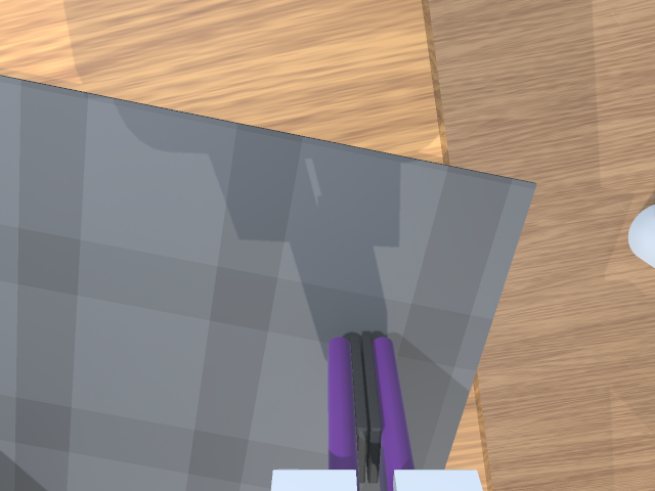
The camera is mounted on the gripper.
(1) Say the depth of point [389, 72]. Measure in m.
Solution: 0.138 meters, roughly.
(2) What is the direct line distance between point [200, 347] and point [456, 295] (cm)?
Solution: Looks like 7.6 centimeters.
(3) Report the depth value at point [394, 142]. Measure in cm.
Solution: Estimated at 14.4 centimeters.
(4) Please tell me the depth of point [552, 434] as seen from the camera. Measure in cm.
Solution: Somewhere near 91.3 centimeters.
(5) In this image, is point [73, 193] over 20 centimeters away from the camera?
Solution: Nope.
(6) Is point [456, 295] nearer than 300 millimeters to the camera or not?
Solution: Yep.
